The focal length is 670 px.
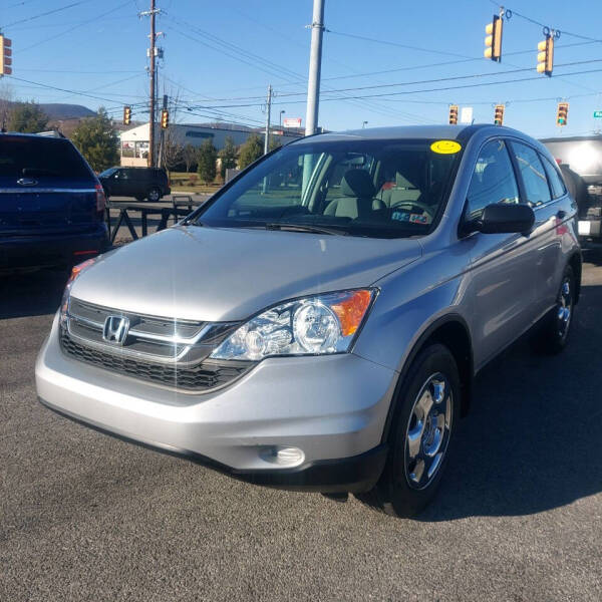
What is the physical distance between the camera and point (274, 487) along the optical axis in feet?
8.48

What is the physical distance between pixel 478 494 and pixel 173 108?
6057 cm

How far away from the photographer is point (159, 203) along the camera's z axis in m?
32.5

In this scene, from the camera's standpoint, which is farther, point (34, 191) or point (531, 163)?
point (34, 191)

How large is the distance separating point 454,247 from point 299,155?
60.5 inches

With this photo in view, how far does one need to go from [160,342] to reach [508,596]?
167cm

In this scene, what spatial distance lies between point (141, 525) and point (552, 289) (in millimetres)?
3598

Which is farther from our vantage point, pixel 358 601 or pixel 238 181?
pixel 238 181

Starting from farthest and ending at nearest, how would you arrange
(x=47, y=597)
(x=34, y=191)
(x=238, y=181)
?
(x=34, y=191), (x=238, y=181), (x=47, y=597)

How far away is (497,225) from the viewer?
3.45 metres

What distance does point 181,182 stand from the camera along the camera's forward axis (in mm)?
54531

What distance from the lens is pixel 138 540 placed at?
9.32 ft

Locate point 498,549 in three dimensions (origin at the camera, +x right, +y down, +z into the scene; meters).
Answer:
(0.84, 1.06, 2.84)

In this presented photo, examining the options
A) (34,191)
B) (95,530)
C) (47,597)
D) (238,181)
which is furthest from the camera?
(34,191)

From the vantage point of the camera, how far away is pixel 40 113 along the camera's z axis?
57.0 m

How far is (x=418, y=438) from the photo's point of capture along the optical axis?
2.99 m

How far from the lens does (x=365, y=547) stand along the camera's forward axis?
283cm

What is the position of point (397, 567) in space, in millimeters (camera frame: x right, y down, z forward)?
(391, 1075, 2693)

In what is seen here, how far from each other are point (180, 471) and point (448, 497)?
4.50 ft

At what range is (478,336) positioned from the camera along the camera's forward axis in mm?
3574

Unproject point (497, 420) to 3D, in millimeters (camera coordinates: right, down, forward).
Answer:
(1257, 769, 4277)

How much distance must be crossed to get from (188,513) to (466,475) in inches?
57.4

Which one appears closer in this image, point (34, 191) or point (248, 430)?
point (248, 430)
